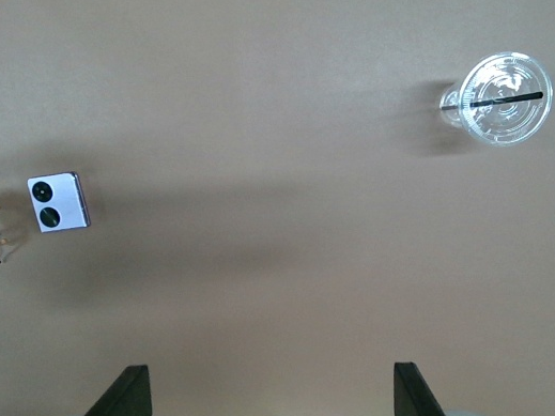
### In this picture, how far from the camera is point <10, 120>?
63.8 cm.

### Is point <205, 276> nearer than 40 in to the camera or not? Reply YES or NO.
YES.

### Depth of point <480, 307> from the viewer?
62.2 cm.

